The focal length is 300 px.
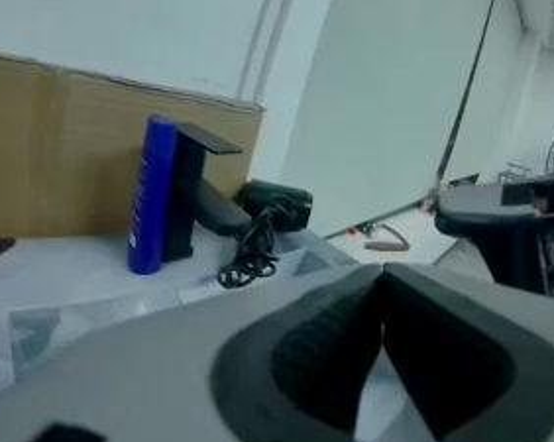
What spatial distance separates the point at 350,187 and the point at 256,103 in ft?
2.683

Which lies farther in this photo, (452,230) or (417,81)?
(417,81)

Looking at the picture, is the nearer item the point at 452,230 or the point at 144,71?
the point at 452,230

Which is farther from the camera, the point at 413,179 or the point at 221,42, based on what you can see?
the point at 413,179

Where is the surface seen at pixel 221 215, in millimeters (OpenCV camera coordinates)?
(-57, -5, 321)

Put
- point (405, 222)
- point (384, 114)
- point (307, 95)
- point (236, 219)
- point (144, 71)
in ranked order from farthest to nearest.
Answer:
point (405, 222)
point (384, 114)
point (307, 95)
point (144, 71)
point (236, 219)

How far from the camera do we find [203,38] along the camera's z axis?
0.401 metres

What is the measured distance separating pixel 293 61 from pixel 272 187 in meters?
0.227

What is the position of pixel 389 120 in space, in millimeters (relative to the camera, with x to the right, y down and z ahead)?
(484, -429, 1186)

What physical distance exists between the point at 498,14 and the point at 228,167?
99.10 inches

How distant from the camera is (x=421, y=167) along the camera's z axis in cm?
167.4

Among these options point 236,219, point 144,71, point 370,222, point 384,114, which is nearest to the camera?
point 236,219

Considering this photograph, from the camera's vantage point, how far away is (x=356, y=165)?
1.186 metres

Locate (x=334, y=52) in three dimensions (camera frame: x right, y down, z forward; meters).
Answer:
(0.157, -0.517, 0.808)

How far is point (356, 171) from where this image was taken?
1199 millimetres

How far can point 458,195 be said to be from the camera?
0.648ft

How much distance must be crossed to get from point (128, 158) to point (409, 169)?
150.4 centimetres

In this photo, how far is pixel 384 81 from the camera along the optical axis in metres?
1.031

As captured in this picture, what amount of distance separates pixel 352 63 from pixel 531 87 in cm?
360.7

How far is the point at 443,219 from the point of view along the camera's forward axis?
198 millimetres

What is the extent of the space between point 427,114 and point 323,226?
0.873 meters

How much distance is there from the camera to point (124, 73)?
14.65 inches

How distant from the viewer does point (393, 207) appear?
5.432 ft
